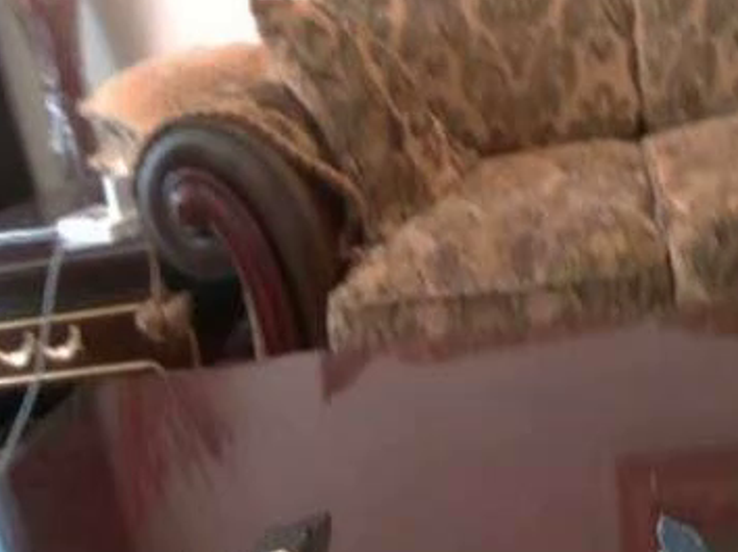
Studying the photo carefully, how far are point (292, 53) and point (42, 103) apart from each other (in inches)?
57.93

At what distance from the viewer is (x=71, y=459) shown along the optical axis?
591 millimetres

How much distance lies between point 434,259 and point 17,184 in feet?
5.90

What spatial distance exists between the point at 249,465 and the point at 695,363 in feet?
1.11

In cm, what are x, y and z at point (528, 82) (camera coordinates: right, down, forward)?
(35.0, -31.6, 145.6)

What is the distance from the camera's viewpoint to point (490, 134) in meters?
1.48

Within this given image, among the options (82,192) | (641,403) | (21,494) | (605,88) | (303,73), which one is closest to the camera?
(641,403)

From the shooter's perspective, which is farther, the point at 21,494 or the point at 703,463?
the point at 21,494

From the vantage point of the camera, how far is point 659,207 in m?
0.98

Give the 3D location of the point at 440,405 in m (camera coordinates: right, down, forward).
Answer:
(0.057, 0.075, 0.516)

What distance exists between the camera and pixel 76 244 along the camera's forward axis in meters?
1.35

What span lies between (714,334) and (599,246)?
0.45m

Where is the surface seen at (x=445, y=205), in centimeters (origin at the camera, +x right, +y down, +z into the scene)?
(13.9, -9.3, 120.0)

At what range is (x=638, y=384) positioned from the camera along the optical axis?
47.4 centimetres

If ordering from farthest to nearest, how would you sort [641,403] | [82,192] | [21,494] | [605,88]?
[82,192] → [605,88] → [21,494] → [641,403]

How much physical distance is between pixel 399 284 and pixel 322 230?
16.7cm

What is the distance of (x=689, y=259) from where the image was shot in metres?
0.88

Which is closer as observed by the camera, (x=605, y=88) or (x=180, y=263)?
(x=180, y=263)

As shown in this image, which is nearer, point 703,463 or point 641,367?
point 703,463

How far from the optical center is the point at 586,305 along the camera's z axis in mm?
919

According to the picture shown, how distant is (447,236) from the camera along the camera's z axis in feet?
3.48

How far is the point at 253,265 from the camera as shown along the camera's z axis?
1128mm

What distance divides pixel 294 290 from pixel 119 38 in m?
1.32
